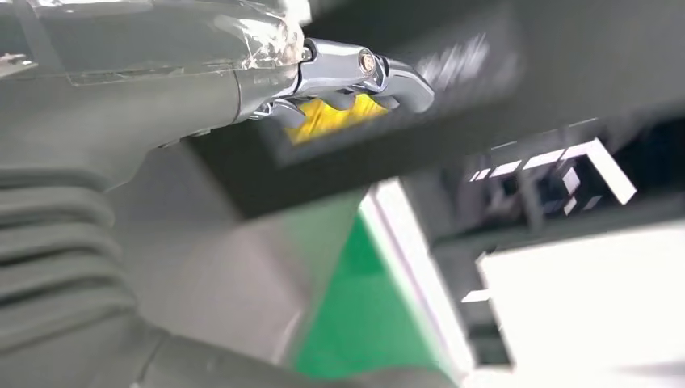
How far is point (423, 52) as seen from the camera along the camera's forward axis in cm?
22.9

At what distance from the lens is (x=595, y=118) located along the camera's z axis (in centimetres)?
22.2

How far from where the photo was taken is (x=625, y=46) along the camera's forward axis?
0.201 metres
